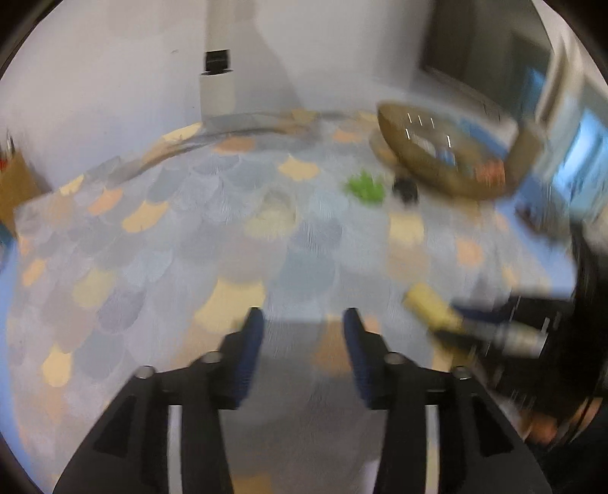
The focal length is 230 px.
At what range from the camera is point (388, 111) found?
317mm

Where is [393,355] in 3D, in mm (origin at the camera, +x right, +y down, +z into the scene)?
(36, 40, 80)

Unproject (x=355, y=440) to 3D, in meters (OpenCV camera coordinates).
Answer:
(0.036, 0.124, 0.116)

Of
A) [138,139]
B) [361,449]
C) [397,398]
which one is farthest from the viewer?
[138,139]

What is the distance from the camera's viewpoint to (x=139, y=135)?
0.269 meters

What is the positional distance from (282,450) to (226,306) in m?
0.111

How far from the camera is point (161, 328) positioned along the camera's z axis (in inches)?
5.75

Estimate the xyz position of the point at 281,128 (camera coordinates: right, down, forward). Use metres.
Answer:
(-0.029, -0.182, 0.306)

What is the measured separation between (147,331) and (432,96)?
0.727m

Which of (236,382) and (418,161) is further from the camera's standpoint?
(418,161)

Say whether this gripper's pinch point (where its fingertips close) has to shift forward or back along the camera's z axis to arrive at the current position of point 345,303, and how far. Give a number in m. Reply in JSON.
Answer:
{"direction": "forward", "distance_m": 0.048}

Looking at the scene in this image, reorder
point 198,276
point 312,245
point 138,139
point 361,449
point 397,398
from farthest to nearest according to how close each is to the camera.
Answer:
point 138,139 > point 312,245 > point 198,276 > point 361,449 > point 397,398

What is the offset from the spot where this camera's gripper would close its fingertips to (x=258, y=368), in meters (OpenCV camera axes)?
(-0.029, 0.042, 0.012)

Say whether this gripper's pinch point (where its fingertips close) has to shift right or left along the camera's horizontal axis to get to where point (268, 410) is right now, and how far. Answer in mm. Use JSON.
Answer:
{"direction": "left", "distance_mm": 21}

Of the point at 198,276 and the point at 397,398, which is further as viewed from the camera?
the point at 198,276

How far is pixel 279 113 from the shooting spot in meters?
0.296

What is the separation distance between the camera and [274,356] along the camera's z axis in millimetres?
148

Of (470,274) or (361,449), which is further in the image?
(470,274)

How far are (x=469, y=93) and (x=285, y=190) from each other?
1.697 feet

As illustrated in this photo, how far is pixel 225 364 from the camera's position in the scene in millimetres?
73

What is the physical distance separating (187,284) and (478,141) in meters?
0.538

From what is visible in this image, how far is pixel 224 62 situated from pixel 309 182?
0.190 m

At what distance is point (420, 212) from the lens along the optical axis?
0.258 meters

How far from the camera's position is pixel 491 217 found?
0.287 m

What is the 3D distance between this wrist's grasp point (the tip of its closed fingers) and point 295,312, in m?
0.040

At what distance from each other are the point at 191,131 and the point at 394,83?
1.420 ft

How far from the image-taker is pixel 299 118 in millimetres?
322
